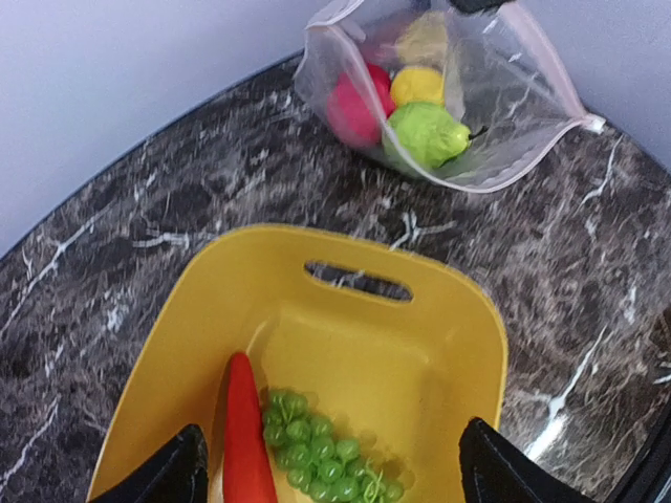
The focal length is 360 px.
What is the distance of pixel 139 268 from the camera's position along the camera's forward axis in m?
0.370

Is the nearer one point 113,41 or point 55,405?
point 55,405

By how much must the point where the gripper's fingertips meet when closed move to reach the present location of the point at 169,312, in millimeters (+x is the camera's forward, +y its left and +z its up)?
(124, 104, 15)

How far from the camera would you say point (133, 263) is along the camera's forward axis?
37.5cm

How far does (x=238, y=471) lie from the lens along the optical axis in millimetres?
232

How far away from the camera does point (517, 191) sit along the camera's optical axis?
1.207 feet

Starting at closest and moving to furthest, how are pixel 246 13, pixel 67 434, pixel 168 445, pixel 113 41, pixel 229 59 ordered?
pixel 168 445 < pixel 67 434 < pixel 113 41 < pixel 246 13 < pixel 229 59

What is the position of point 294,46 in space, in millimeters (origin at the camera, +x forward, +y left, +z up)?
(558, 57, 361)

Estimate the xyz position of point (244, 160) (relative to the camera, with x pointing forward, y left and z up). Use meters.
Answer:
(0.429, 0.101, 0.114)

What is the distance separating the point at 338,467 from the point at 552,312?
0.792ft

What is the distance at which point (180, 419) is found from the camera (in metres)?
0.241

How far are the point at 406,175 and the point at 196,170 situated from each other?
0.260 m

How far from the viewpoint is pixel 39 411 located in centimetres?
29.5

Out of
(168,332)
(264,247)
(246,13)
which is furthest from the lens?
(246,13)

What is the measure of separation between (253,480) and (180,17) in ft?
1.812

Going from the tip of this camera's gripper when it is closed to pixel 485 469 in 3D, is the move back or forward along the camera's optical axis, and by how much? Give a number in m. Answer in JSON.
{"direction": "back", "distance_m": 0.019}

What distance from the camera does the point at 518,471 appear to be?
0.061 metres

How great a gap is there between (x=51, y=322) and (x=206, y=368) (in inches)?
10.15

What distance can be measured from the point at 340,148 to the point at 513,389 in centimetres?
32.4

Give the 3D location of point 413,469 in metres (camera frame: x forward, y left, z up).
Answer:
(0.247, -0.070, -0.174)

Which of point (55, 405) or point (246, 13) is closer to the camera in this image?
point (55, 405)

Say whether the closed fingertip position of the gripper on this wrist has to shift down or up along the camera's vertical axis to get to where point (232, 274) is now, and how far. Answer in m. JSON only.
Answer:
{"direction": "up", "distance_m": 0.038}

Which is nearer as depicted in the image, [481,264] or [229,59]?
[481,264]

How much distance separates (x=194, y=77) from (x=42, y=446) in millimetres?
548

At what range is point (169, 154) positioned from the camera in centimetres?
45.5

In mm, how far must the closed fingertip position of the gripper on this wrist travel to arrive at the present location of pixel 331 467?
167

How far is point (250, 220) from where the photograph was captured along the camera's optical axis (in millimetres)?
384
